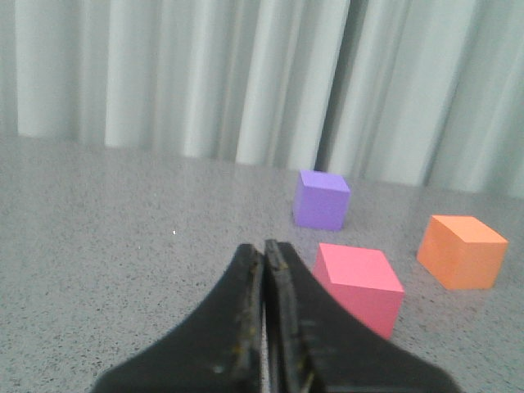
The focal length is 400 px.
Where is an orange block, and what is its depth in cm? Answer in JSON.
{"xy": [461, 251], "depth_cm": 42.5}
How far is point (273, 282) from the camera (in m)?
0.095
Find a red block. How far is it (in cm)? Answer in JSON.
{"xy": [359, 277], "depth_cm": 32.3}
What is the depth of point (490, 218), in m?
0.657
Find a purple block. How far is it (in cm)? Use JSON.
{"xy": [322, 192], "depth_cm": 50.5}
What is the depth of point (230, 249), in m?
0.445
